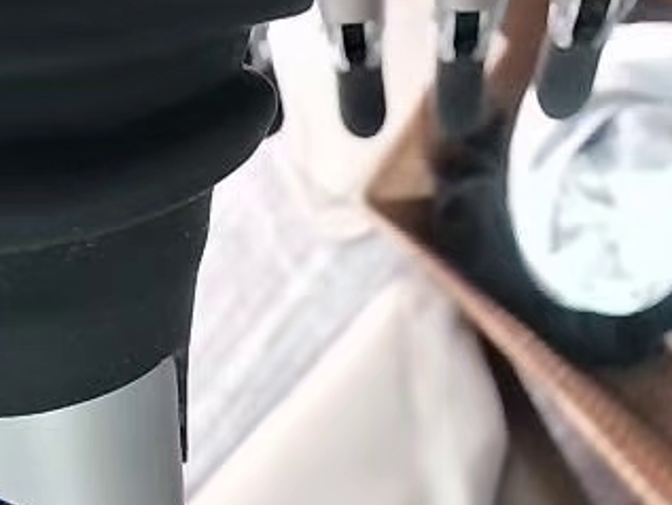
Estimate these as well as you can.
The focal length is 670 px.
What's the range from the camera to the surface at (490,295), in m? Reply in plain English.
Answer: The surface at (490,295) appears at a camera distance of 0.475 metres.
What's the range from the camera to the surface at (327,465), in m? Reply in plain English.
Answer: The surface at (327,465) appears at a camera distance of 0.421 metres.
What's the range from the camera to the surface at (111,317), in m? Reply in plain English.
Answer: The surface at (111,317) appears at a camera distance of 0.061 metres.
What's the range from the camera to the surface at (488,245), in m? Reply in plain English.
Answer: The surface at (488,245) appears at a camera distance of 0.474 metres.
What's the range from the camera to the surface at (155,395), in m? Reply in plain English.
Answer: The surface at (155,395) appears at a camera distance of 0.069 metres.
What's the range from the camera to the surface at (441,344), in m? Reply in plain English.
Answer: The surface at (441,344) appears at a camera distance of 0.472 metres.
